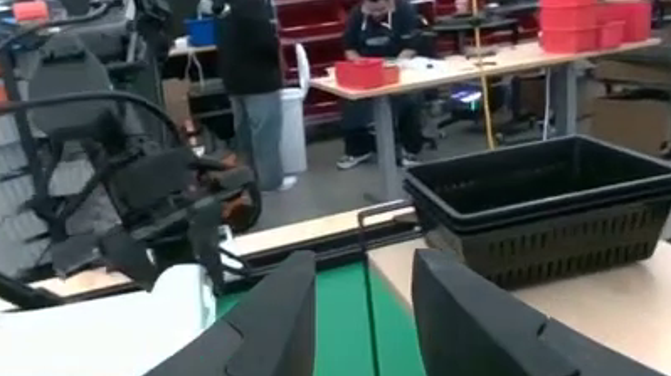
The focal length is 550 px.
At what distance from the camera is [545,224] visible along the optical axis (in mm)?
331

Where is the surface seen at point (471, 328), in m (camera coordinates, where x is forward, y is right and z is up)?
(0.077, 0.019, -0.020)

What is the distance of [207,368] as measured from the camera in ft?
0.197

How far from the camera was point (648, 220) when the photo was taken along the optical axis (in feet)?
1.138

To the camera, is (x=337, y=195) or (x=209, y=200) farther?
(x=337, y=195)

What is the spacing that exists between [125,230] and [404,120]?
2966 millimetres

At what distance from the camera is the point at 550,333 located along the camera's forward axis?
0.071m

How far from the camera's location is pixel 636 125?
3.311 m

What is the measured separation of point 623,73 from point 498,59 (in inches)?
42.84

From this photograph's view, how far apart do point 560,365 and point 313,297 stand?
0.126ft

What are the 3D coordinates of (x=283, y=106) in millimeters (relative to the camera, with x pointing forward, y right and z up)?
(3415, -333, 515)

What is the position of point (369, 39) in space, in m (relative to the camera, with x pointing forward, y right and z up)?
(3.327, 0.202, 0.913)

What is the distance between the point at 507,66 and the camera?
8.447 feet

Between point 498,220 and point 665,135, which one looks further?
point 665,135

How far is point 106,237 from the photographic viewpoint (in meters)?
0.424

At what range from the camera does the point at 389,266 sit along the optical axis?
0.408 metres

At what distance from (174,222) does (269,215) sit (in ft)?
8.430

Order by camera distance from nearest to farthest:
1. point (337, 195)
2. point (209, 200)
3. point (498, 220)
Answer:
1. point (498, 220)
2. point (209, 200)
3. point (337, 195)

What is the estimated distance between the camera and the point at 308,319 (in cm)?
8.4

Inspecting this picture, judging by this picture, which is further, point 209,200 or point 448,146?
point 448,146

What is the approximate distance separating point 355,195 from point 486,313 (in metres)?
3.067

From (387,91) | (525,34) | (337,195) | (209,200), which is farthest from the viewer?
(525,34)

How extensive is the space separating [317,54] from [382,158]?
1128 mm
